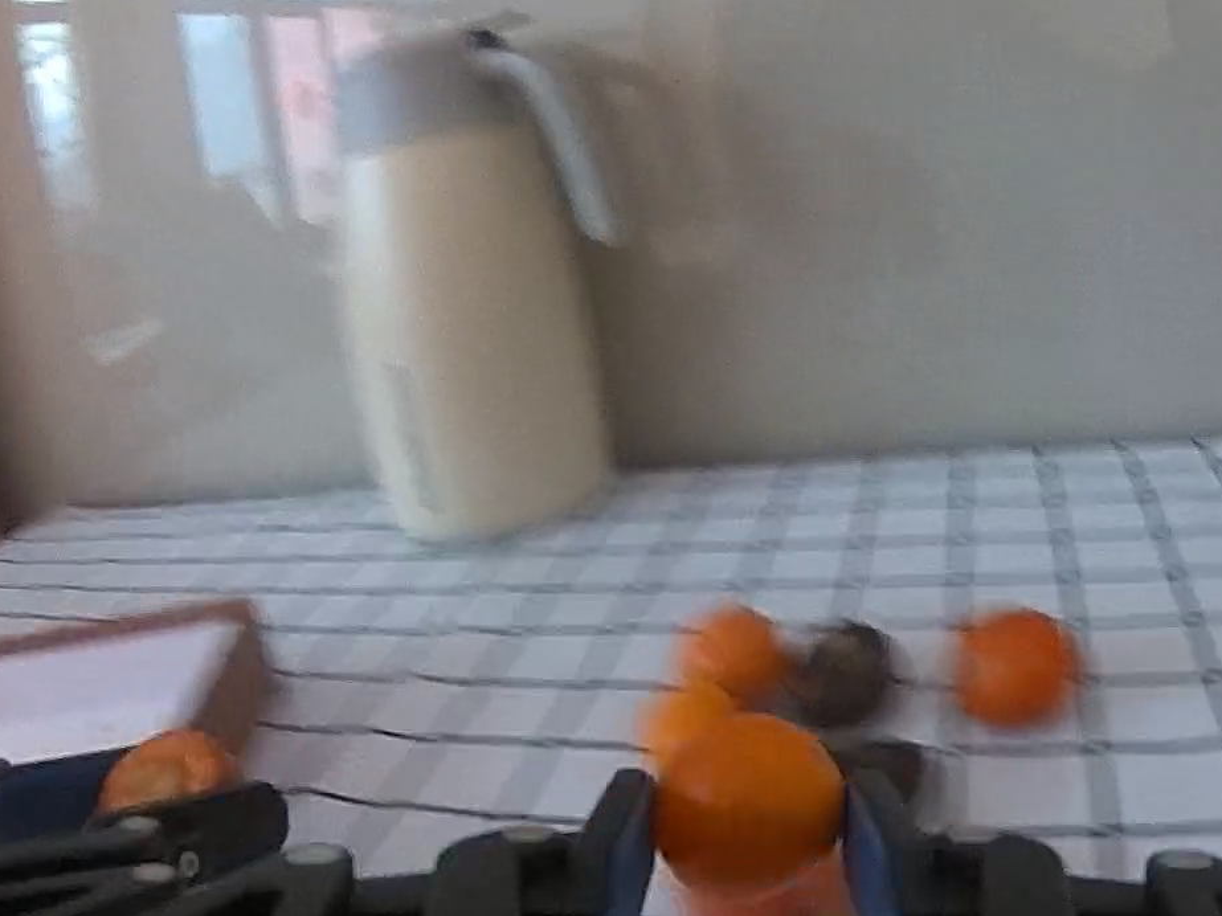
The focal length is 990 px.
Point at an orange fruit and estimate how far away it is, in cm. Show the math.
Pixel: (1014, 673)
Opposite edges: (955, 667), (1078, 667)
Size in the image = 1078 − 955 = 123 px
Physical size ≈ 4.0 cm
Distance from the camera = focal length × physical size / size in the image = 990 × 4.0 / 123 = 32.2 cm
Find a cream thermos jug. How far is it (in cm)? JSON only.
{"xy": [470, 170], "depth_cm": 45.5}
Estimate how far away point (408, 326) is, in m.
0.472
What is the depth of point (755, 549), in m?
0.474
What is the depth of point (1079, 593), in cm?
39.3
